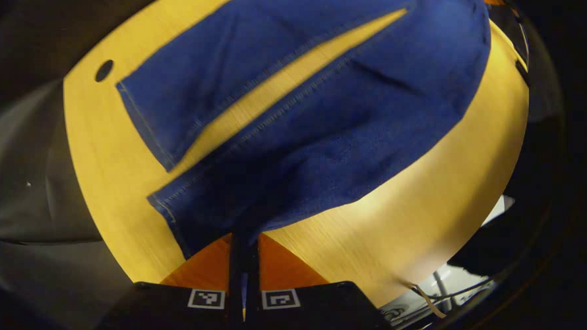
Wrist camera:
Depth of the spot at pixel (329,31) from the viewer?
0.225 m

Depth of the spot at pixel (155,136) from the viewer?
0.214 m

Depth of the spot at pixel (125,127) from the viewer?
0.221 m

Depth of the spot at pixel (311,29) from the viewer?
0.226 m

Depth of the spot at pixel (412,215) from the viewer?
0.199 m

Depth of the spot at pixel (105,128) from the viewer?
0.222 m

